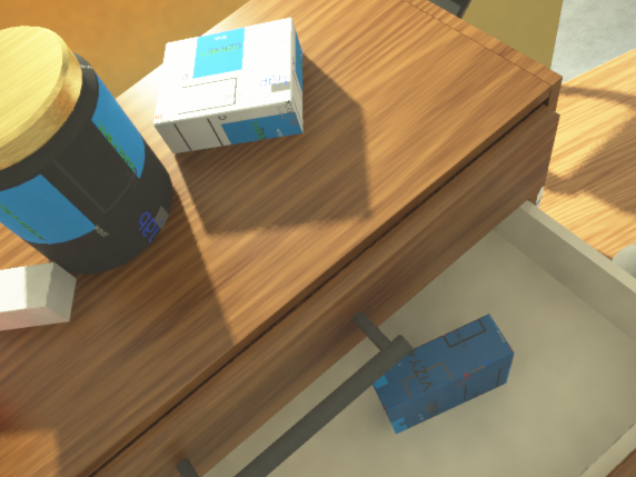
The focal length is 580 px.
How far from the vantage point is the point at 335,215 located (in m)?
0.321

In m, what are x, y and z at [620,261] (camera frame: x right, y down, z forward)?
(0.250, 0.019, 0.497)

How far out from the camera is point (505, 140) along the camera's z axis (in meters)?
0.334

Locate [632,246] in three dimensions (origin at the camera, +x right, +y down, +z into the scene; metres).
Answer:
(0.263, 0.006, 0.504)

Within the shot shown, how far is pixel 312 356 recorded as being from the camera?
33.7 cm

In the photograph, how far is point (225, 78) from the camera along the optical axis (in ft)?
1.143

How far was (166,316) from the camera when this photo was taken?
311mm

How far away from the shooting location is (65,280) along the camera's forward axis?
324mm

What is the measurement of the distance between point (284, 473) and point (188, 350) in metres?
0.173

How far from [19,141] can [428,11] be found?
10.49 inches

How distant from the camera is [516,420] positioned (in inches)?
16.18

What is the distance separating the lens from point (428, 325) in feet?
1.496

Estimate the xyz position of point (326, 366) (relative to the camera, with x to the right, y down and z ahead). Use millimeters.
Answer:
(5, 79, 361)

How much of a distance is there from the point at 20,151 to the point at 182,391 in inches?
5.48

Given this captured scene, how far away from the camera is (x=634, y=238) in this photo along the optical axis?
648mm
